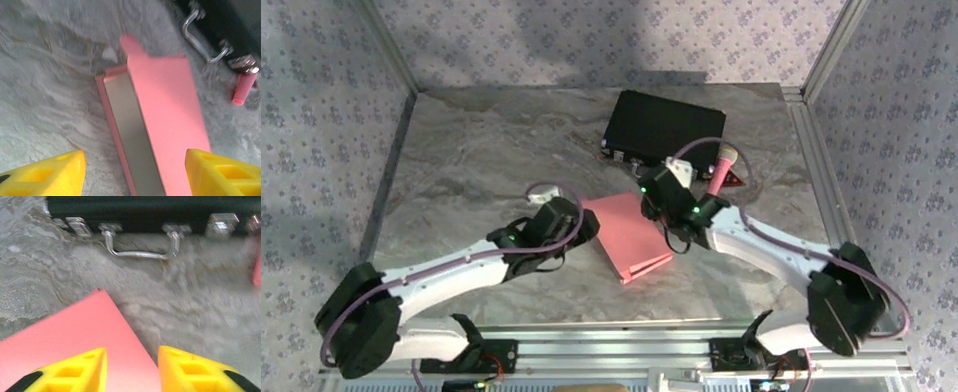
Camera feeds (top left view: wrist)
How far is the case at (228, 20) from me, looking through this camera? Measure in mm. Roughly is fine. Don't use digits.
Two hundred fifty-seven millimetres
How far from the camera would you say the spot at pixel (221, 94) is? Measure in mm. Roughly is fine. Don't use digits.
Three hundred twenty-eight millimetres
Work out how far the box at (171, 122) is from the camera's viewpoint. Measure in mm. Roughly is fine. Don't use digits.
One hundred eighty-five millimetres
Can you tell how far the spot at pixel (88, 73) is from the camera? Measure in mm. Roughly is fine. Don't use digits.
One hundred eighty-one millimetres
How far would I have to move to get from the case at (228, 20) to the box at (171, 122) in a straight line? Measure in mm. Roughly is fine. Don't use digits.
Two hundred three millimetres
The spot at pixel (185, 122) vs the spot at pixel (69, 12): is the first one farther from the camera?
Yes
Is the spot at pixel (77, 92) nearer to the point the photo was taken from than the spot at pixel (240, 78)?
Yes
